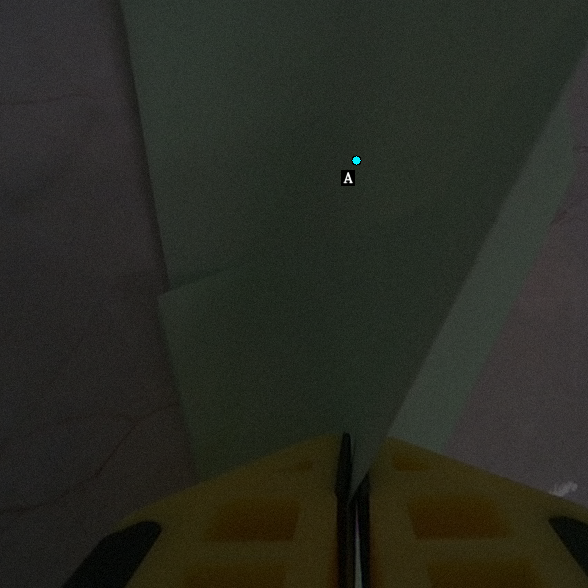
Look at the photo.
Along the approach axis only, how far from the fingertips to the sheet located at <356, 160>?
~3cm
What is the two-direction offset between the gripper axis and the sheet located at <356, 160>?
Right by 0cm, up by 4cm
